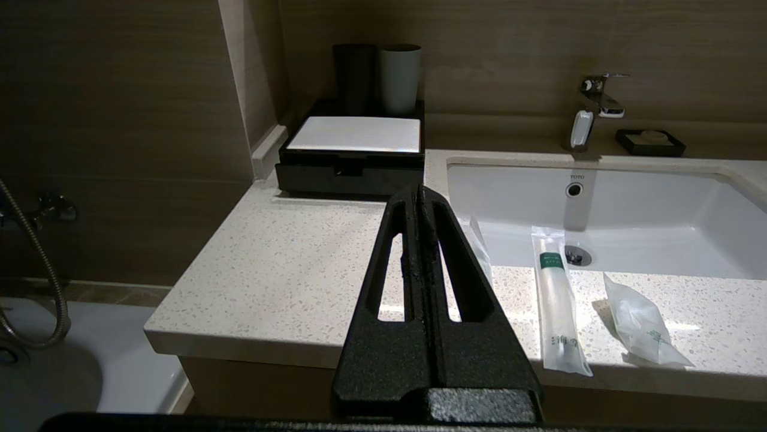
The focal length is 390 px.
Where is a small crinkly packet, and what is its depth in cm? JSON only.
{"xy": [643, 324], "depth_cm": 35.1}
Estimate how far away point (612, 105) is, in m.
0.617
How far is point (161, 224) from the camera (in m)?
0.711
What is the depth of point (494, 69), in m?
0.728
